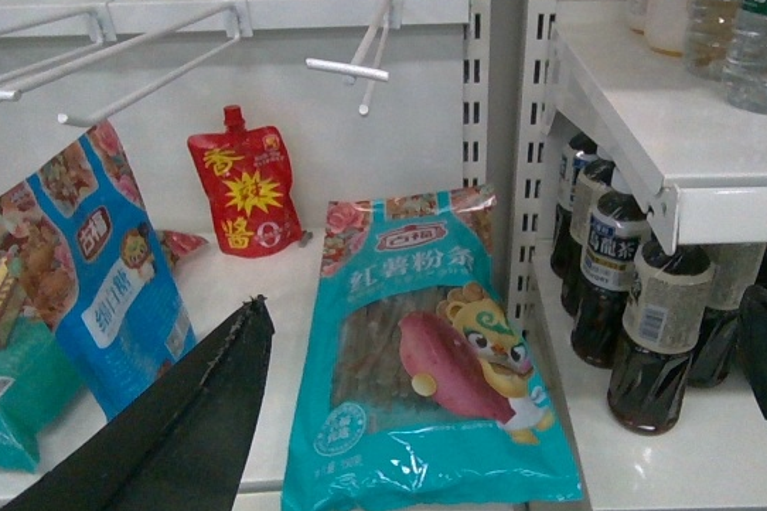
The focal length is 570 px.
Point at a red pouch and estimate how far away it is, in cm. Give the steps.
Pixel: (244, 167)
Endpoints: (206, 193), (291, 167)
Span in the image = √((291 - 206)² + (193 - 167)²) = 89 px
Real span ≈ 9.4 cm
Depth = focal length · real span / span in the image = 570 · 9.4 / 89 = 60.2 cm
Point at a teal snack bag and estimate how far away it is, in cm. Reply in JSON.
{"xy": [426, 408], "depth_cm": 41.1}
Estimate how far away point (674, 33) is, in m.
0.470
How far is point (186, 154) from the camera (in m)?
0.644
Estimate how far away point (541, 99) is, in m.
0.646
